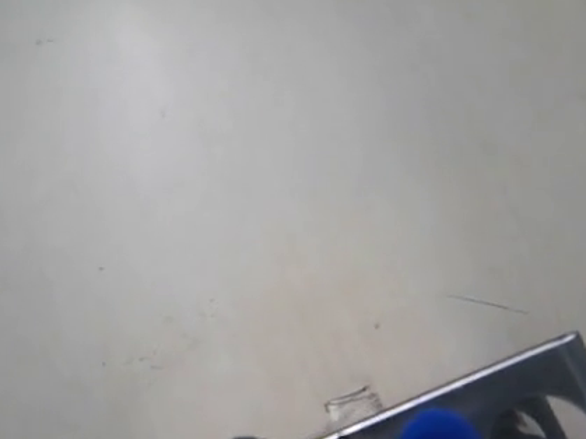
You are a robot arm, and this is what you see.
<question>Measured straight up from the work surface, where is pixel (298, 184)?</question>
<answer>It's 0.000 m up.</answer>
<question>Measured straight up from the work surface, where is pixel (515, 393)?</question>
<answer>Its height is 0.089 m.</answer>
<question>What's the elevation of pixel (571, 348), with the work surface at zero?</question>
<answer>It's 0.089 m up.</answer>
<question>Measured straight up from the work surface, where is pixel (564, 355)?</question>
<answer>It's 0.089 m up.</answer>
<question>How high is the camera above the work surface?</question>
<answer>The camera is at 0.220 m.</answer>
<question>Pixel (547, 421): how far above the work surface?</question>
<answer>Its height is 0.087 m.</answer>
